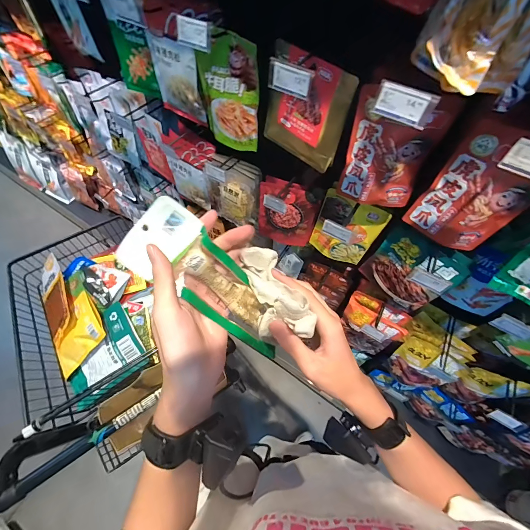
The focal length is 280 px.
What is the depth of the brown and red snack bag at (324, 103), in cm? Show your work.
Edge pixels: (319, 57), (288, 152)
Real size: about 21.3 cm
Apparent size = sqrt((319 - 288)^2 + (152 - 57)^2) = 100 px
Distance from the camera = focal length * real size / apparent size = 280 * 21.3 / 100 = 59.6 cm
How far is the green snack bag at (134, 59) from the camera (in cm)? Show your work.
Edge pixels: (109, 20), (160, 98)
Real size: about 26.7 cm
Apparent size = sqrt((160 - 109)^2 + (98 - 20)^2) = 93 px
Distance from the camera = focal length * real size / apparent size = 280 * 26.7 / 93 = 80.4 cm
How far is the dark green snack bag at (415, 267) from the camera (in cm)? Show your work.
Edge pixels: (393, 227), (459, 283)
Real size: about 23.9 cm
Apparent size = sqrt((459 - 393)^2 + (283 - 227)^2) = 87 px
Distance from the camera = focal length * real size / apparent size = 280 * 23.9 / 87 = 76.9 cm
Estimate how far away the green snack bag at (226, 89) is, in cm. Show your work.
Edge pixels: (224, 29), (233, 149)
Real size: about 29.2 cm
Apparent size = sqrt((233 - 224)^2 + (149 - 29)^2) = 120 px
Distance from the camera = focal length * real size / apparent size = 280 * 29.2 / 120 = 68.1 cm
